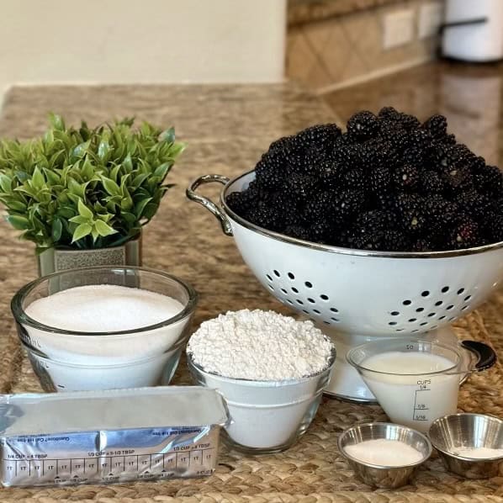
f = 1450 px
<question>How wide should I open the fingers to get around the glass mixing bowl near 110,346, in cm? Answer in JSON.</question>
<answer>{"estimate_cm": 11.8}</answer>
<question>Please, the length of the blackberry near 318,135, in cm? Answer in JSON.</question>
<answer>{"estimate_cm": 3.6}</answer>
<question>Distance of the small metal cup near 382,470 from the lens, in cm? Answer in JSON.</question>
<answer>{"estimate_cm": 95.2}</answer>
